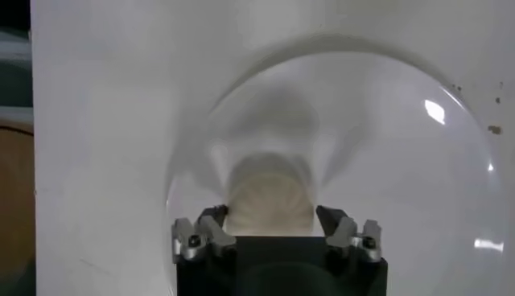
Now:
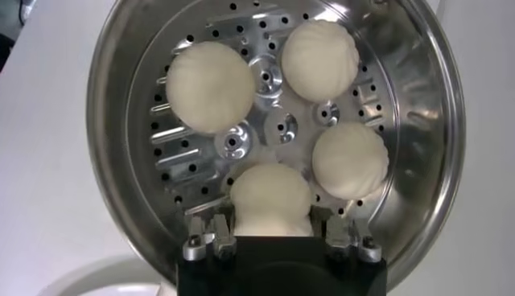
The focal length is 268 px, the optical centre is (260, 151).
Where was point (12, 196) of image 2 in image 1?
out of view
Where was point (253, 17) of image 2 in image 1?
out of view
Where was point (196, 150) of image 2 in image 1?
out of view
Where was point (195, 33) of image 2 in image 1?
out of view
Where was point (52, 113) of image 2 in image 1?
out of view
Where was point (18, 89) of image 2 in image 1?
out of view
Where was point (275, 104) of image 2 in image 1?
out of view
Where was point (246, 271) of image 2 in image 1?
on the gripper
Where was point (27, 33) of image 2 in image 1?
out of view
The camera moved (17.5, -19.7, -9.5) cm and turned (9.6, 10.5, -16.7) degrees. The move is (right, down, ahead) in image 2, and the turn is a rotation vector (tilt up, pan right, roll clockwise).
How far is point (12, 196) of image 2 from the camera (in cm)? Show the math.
In image 1: out of view, so can't triangulate
Estimated depth: about 32.8 cm
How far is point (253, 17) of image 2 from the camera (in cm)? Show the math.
In image 1: out of view, so can't triangulate
Estimated depth: about 26.3 cm
